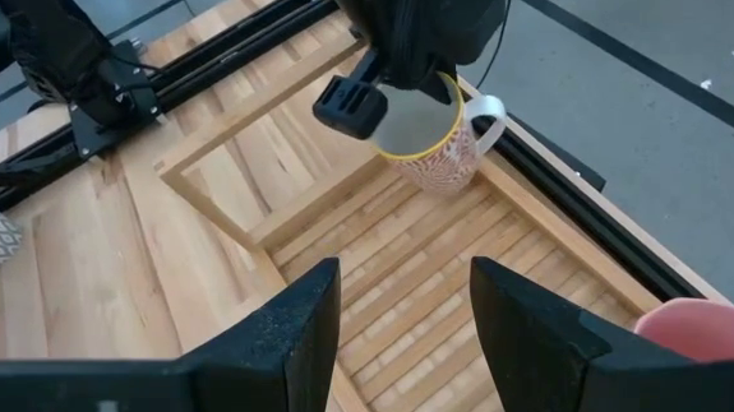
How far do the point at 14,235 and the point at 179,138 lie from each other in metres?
0.237

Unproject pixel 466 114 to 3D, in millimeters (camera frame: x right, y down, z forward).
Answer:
(80, -74, 333)

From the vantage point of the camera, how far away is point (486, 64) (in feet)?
4.907

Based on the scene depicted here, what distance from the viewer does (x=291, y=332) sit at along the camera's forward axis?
0.067 metres

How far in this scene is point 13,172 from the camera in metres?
0.547

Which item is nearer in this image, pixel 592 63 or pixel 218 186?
pixel 218 186

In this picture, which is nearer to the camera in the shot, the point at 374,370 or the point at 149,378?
the point at 149,378

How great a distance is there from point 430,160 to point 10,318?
20.13 inches

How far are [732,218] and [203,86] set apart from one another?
130.3 cm

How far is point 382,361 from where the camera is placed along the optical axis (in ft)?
1.173

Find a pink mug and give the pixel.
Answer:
(719, 339)

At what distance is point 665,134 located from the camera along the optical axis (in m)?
1.225

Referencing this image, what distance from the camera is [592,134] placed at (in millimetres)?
1279

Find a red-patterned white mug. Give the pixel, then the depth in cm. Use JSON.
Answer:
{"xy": [430, 142], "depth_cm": 33.3}

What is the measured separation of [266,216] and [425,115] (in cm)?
22.4

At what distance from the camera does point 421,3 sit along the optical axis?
0.255 meters

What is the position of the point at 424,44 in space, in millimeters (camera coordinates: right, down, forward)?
(39, -110, 280)

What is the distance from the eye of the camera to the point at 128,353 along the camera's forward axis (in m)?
0.415

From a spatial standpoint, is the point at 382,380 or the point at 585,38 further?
the point at 585,38
